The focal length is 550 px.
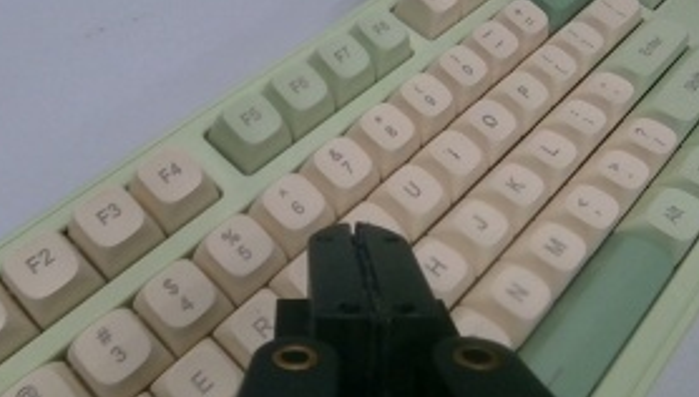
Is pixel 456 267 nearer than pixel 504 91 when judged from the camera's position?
Yes

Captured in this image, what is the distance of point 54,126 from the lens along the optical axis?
0.192m

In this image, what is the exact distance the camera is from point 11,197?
173mm

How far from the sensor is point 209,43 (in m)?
0.226

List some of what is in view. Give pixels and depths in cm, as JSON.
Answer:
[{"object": "keyboard", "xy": [466, 136], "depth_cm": 16.8}]

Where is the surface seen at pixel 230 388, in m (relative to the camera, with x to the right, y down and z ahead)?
(-0.027, 0.042, 0.117)

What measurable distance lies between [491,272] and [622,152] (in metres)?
0.064

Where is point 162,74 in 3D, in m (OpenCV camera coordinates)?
(-0.074, -0.049, 0.213)

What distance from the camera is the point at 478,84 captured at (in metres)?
0.181

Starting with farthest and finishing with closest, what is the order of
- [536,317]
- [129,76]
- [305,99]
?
[129,76] → [305,99] → [536,317]

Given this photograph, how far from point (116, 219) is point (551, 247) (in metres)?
0.113

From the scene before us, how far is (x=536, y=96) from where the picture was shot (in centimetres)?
18.4

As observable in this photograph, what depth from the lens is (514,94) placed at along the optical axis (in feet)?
0.598

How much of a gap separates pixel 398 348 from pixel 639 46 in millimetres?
177

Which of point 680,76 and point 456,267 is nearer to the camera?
point 456,267

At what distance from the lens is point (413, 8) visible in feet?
0.645

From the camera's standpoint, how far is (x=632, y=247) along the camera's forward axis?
6.16 inches

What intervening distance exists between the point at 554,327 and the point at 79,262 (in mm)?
117
